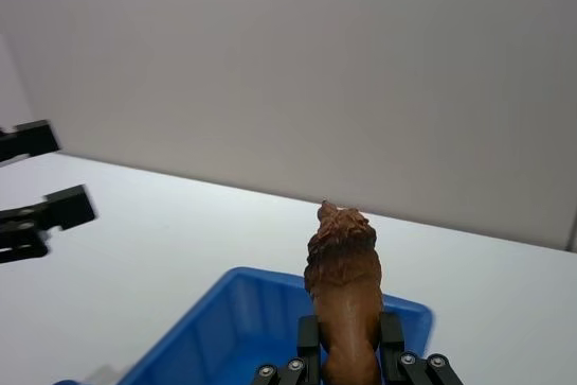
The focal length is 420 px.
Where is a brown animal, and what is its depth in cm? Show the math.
Location: (342, 274)
Edges: (314, 307), (381, 307)
Span in the image = 381 − 314 = 67 px
Actual span ≈ 2.7 cm
Distance from the camera = focal length × actual span / span in the image = 420 × 2.7 / 67 = 16.9 cm
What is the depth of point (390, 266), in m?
0.484
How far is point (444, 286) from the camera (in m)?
0.450
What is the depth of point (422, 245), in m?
0.520
